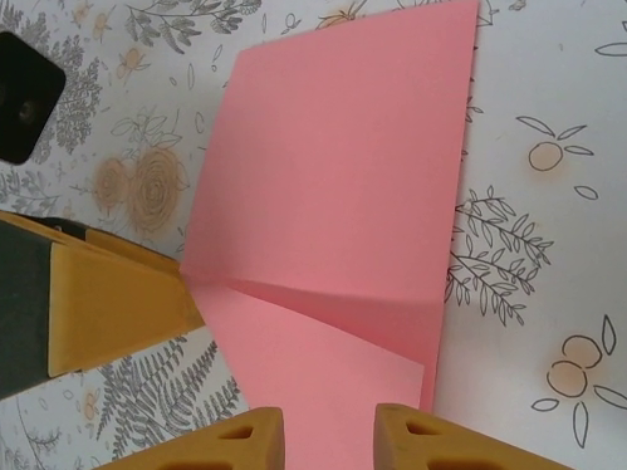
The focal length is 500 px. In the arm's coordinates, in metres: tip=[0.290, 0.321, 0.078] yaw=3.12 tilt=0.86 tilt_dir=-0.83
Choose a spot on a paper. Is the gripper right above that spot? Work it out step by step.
Paper: at (338, 214)
Spot straight below the gripper: (464, 389)
Offset right in the image ≈ -0.041 m
Offset up in the image ≈ 0.056 m
Image right, in the arm's axes = (cos(yaw), sin(yaw)) = (cos(3.12), sin(3.12)) = (-1.000, 0.022)
Image up, in the arm's axes = (-sin(yaw), cos(yaw)) = (-0.022, -1.000)
Move = offset right * image right + offset up * image up = -0.041 * (-1.000, 0.022) + 0.056 * (-0.022, -1.000) = (0.040, -0.057) m
New position = tip + move = (0.290, 0.321) + (0.040, -0.057) = (0.330, 0.264) m
Distance to move = sqrt(0.040^2 + (-0.057)^2) = 0.070 m
Lined up (within 0.02 m)? 0.070 >= 0.02, so no
